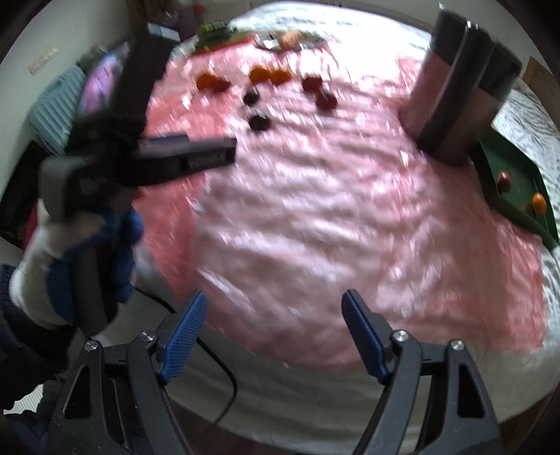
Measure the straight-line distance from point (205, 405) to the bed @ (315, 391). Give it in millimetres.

122

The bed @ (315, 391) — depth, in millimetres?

152

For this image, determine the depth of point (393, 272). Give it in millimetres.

159

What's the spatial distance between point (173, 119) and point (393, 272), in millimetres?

359

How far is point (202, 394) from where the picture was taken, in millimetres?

175

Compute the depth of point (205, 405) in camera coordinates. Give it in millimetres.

170

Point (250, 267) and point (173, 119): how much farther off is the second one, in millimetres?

111

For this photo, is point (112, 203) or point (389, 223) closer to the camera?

point (112, 203)

